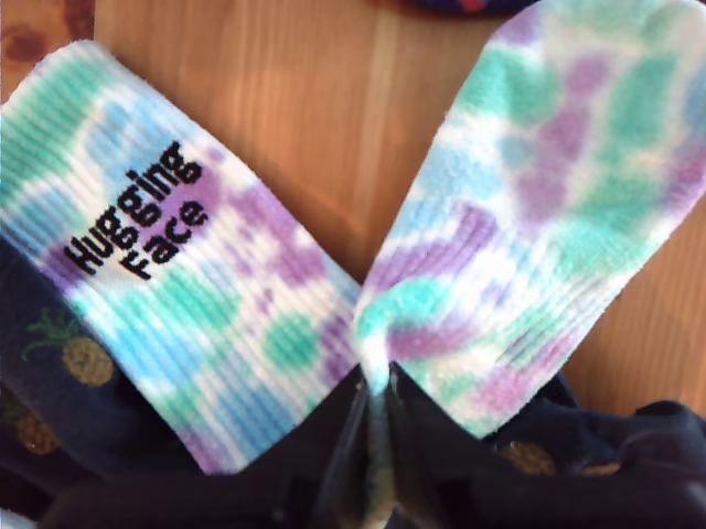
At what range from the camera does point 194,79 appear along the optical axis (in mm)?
168

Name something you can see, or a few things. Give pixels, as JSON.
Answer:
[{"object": "tie-dye sock", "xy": [211, 332]}]

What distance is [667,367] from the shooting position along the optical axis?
17.1 centimetres

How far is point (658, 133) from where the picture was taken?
0.15 meters

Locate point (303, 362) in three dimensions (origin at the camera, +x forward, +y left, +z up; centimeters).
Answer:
(16.9, 1.9, -3.1)

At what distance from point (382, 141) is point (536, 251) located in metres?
0.06

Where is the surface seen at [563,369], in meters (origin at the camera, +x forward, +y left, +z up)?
(0.174, -0.070, -0.034)

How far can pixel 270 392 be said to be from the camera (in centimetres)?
17.3

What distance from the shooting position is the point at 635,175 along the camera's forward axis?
0.493ft

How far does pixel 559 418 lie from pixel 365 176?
0.10 meters

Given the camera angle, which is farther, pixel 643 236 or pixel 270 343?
pixel 270 343

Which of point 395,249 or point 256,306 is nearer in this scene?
point 395,249

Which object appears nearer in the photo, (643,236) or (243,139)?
(643,236)

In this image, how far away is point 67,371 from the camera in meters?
0.16

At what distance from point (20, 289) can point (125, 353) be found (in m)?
0.04

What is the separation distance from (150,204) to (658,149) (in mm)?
162

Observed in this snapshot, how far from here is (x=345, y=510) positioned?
0.10 m

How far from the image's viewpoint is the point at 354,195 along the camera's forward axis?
0.17 metres
